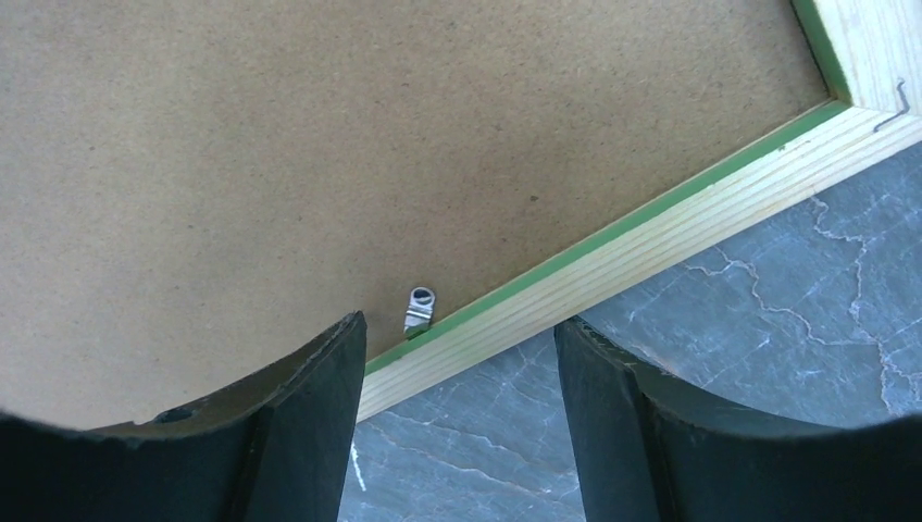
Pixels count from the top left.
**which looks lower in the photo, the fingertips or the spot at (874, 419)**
the spot at (874, 419)

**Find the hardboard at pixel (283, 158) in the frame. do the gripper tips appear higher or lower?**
lower

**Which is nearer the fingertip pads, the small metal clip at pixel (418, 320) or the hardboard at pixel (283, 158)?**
small metal clip

